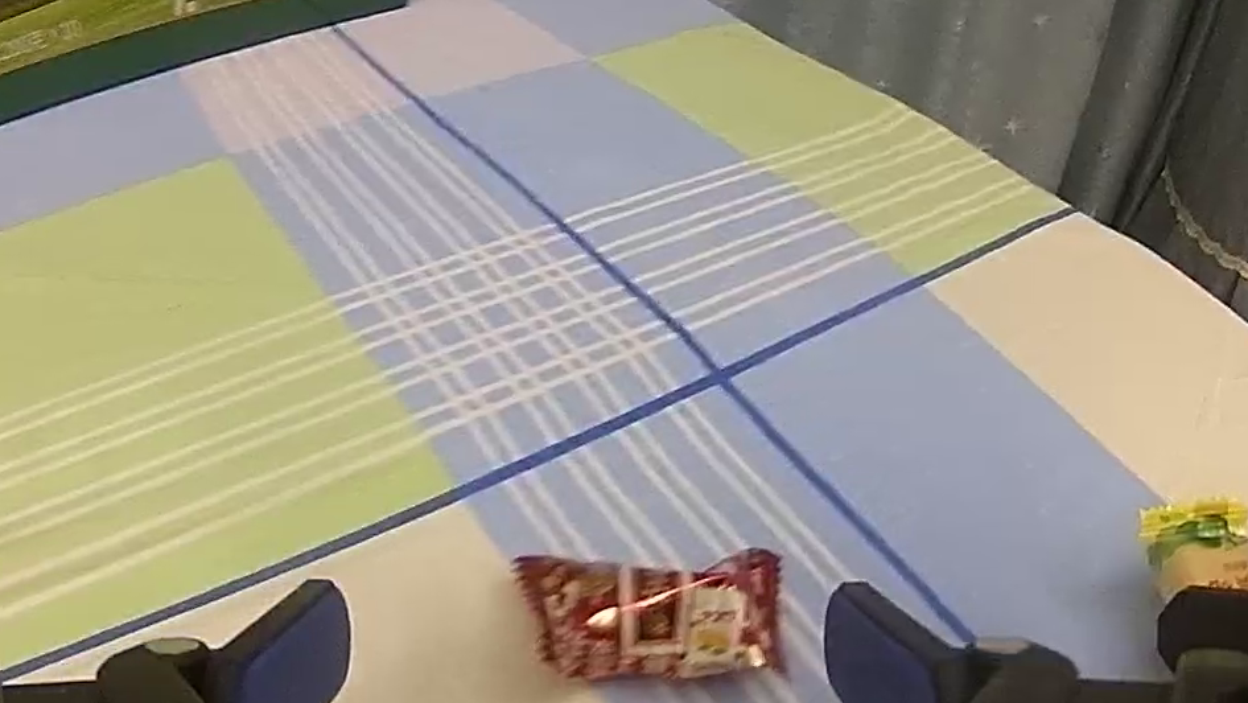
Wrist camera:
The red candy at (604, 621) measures 2cm across.
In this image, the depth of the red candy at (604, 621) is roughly 18cm.
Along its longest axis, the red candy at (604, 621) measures 5cm.
